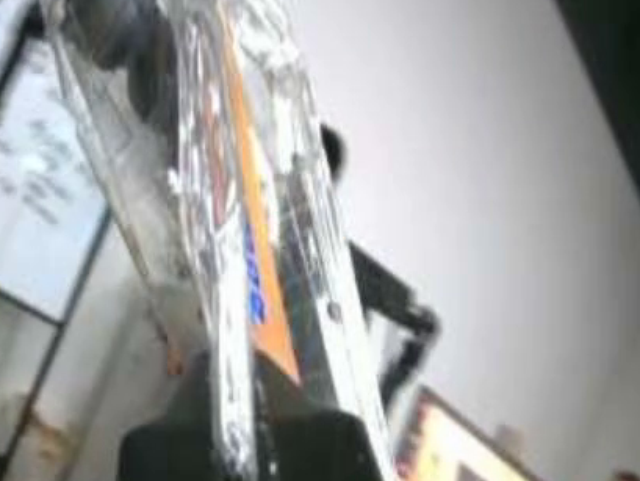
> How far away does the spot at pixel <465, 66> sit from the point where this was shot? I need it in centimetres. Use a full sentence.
Seen from the camera, the spot at pixel <465, 66> lies at a depth of 396.7 cm.
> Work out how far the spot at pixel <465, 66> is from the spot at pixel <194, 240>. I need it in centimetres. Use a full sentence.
As the crow flies, the spot at pixel <465, 66> to the spot at pixel <194, 240> is 393.6 cm.
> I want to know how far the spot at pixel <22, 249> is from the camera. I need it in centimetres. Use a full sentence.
The range from the camera to the spot at pixel <22, 249> is 238.4 cm.
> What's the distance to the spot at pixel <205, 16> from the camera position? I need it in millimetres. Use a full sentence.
Measured from the camera, the spot at pixel <205, 16> is 145 mm away.
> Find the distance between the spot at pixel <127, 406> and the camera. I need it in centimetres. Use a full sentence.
The camera sees the spot at pixel <127, 406> at a depth of 292.3 cm.
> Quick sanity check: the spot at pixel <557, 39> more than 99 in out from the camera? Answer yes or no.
Yes.
